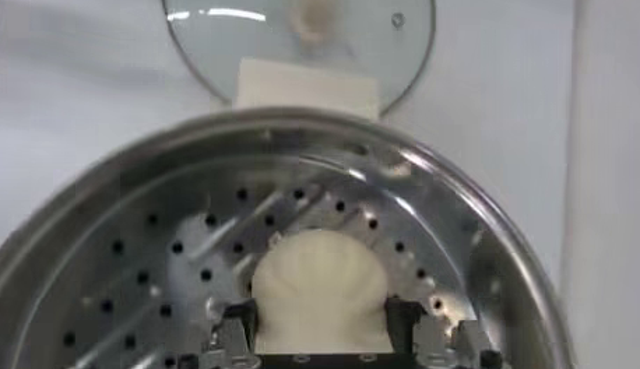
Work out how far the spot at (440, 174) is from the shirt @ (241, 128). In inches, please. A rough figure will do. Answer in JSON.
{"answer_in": null}
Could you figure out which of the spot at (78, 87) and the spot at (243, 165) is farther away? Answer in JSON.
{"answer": "spot at (78, 87)"}
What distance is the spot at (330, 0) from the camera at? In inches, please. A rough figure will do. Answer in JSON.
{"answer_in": 17}
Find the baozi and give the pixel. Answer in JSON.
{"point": [320, 280]}
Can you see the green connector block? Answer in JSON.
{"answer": false}
